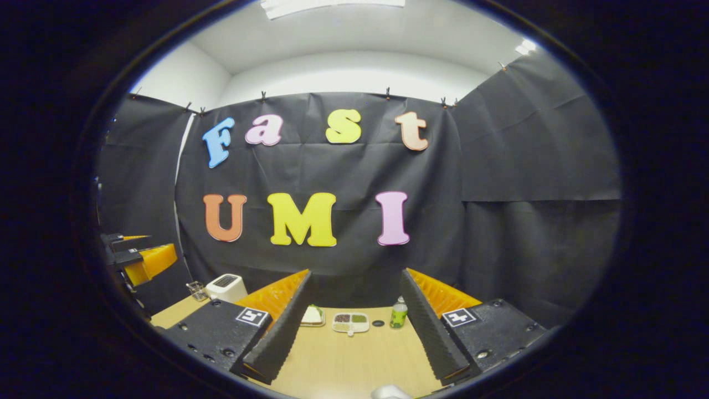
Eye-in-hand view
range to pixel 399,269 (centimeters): 89.6
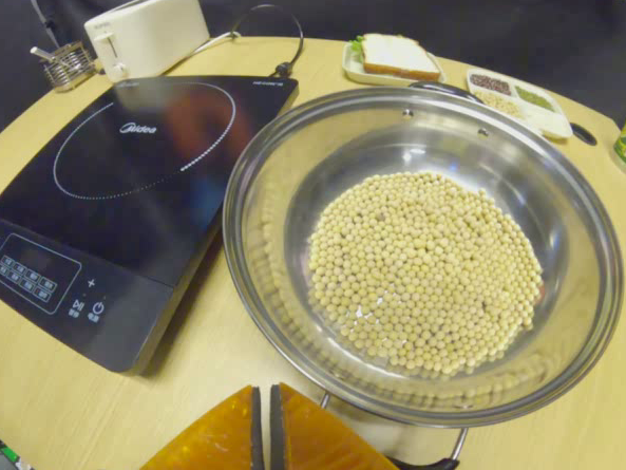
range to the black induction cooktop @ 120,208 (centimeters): 23.2
